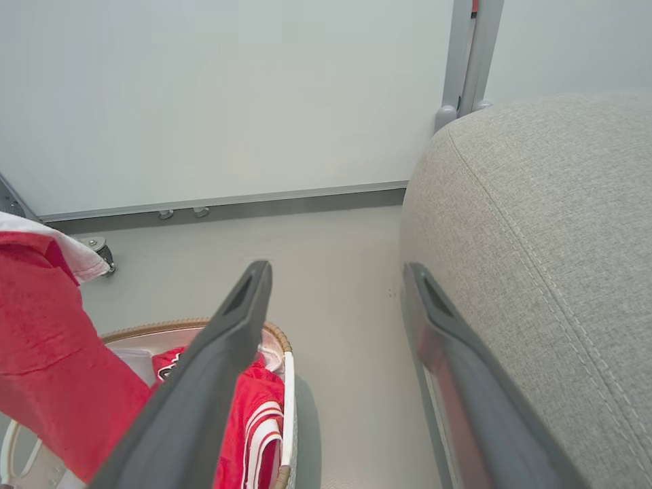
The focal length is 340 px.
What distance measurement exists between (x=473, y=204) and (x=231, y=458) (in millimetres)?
341

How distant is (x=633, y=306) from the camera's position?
174mm

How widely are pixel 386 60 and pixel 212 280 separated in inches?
21.22

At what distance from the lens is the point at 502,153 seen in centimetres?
30.8

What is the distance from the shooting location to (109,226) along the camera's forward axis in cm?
88.8

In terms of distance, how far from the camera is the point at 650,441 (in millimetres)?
137

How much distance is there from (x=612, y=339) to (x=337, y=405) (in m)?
0.39

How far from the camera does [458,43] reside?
0.58 m

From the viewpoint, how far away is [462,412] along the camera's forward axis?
64 mm

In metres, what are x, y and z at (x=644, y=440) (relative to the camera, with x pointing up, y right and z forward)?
(-0.091, 0.149, 0.139)

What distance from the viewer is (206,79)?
0.61 metres

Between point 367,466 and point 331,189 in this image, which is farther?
point 331,189

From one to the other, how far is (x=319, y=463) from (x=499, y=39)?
2.418ft

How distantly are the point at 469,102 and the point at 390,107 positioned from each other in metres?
0.15

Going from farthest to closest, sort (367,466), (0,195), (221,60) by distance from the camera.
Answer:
(0,195)
(221,60)
(367,466)

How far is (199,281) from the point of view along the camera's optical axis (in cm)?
70.4

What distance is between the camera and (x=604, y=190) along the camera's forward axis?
0.772 feet

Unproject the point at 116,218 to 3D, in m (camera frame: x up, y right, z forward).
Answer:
(0.073, -0.578, 0.912)

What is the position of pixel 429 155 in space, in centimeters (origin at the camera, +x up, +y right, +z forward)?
(10.4, 12.1, 39.4)

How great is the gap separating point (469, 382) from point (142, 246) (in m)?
0.89

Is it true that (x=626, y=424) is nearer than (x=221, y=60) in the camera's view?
Yes

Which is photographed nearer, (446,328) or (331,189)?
(446,328)

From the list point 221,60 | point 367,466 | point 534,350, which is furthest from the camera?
point 221,60
